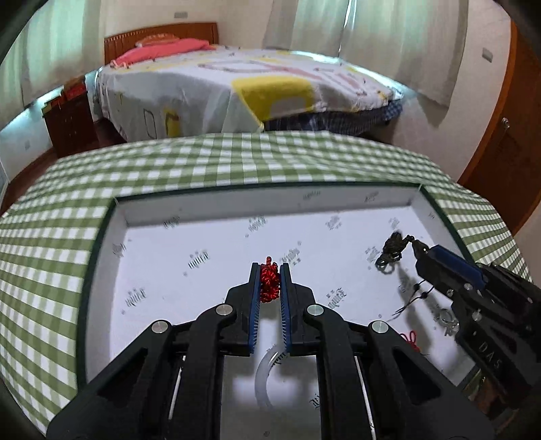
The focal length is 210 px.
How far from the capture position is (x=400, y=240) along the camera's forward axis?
0.513 ft

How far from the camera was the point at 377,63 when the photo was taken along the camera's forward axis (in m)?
1.01

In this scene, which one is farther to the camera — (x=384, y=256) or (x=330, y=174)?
(x=330, y=174)

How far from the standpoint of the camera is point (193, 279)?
0.465 feet

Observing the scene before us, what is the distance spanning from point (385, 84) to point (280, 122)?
4.173 feet

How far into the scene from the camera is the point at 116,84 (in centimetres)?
68.8

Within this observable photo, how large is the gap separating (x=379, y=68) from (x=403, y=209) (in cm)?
144.5

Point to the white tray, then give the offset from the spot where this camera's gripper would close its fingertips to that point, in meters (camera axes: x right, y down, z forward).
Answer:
(436,217), offset (0.194, -0.037, 0.057)

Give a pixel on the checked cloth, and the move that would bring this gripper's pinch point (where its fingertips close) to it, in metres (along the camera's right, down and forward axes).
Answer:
(203, 162), offset (-0.082, -0.103, 0.110)

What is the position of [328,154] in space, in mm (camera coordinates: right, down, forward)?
(95, -107, 325)

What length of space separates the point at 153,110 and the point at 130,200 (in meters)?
0.51

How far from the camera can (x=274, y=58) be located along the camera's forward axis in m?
0.80

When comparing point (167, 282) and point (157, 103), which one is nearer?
point (167, 282)

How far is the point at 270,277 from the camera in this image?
11.6 centimetres

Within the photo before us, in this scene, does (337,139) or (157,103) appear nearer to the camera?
(337,139)

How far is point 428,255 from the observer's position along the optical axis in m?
0.12

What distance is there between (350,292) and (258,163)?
6.79 inches

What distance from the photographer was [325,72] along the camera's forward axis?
701mm

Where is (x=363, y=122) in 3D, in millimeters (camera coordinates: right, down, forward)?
(422, -437, 809)

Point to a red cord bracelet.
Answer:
(269, 283)
